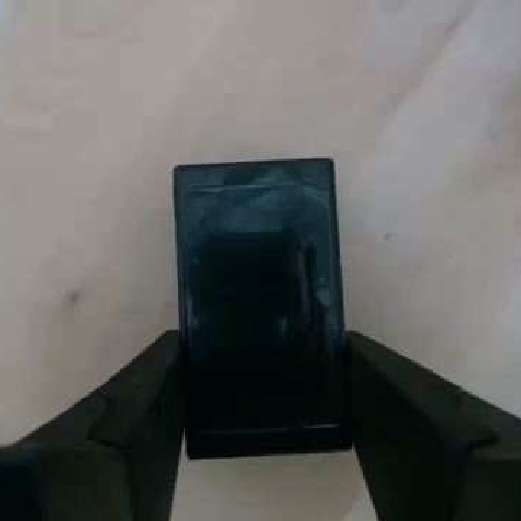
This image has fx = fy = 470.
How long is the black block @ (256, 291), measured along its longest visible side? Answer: Physically, the black block @ (256, 291) is about 6.1 cm in length.
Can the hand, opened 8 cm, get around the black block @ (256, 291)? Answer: Yes
